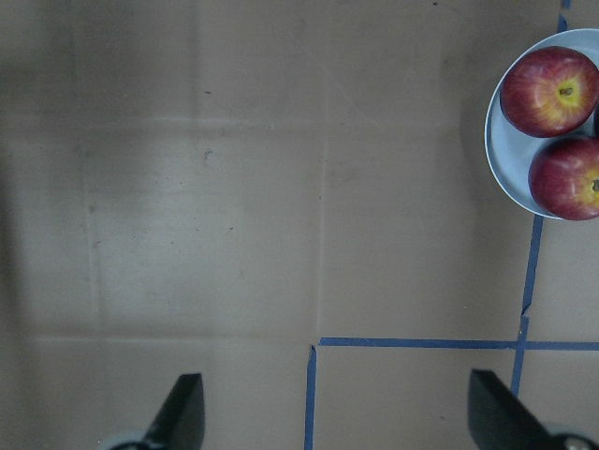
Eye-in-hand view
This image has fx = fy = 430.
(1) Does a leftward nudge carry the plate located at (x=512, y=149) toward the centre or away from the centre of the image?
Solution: toward the centre
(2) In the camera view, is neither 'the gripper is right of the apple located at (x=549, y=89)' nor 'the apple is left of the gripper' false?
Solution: no
